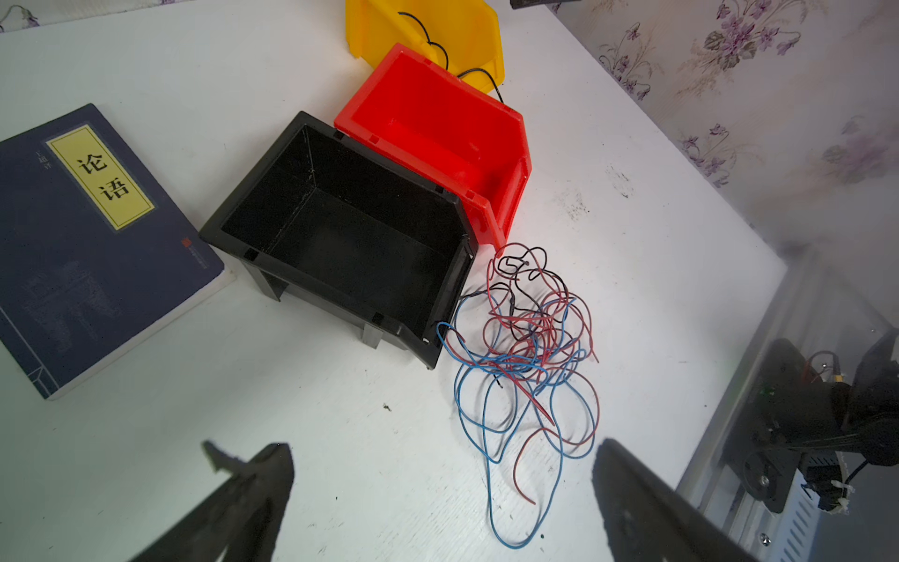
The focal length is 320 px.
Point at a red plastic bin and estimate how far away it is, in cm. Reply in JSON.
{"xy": [413, 114], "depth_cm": 35.5}
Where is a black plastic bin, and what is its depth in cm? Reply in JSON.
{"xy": [342, 229], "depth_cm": 30.2}
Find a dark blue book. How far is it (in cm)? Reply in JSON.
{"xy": [110, 264], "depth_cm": 23.5}
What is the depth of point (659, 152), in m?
0.493
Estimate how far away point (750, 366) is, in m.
0.390
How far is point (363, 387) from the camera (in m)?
0.263
